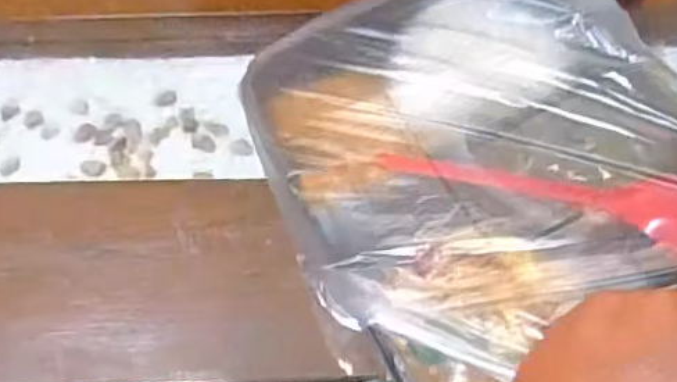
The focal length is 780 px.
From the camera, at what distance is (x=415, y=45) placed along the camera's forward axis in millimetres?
372

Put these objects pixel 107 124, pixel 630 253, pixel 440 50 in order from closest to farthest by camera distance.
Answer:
pixel 630 253
pixel 440 50
pixel 107 124

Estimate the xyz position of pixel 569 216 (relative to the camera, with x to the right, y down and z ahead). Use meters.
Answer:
(0.091, 0.010, 0.299)

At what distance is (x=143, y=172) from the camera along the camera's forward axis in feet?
1.54

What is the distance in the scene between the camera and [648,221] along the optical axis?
0.29m

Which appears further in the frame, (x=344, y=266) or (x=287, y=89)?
(x=287, y=89)

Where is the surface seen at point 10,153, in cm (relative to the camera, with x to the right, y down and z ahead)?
(-19.3, -2.1, 48.4)

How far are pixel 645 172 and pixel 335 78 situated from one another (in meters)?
0.15

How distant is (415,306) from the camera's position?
0.29 metres

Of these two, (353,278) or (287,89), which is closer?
(353,278)

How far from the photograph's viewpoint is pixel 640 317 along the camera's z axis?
0.22 metres

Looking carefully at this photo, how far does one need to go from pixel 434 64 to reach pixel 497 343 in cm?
14.4

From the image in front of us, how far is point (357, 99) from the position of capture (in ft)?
1.19

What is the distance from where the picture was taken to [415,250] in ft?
0.99

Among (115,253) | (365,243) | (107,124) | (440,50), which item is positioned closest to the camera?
(365,243)

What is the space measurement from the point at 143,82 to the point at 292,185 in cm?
19.2

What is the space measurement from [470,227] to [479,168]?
0.03 metres

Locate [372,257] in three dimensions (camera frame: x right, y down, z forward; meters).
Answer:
(0.014, 0.026, 0.307)

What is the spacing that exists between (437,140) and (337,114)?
52 millimetres

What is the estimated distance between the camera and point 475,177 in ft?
1.04

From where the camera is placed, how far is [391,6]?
0.40 metres

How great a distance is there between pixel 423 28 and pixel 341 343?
0.16m

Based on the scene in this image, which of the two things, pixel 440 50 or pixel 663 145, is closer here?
pixel 663 145
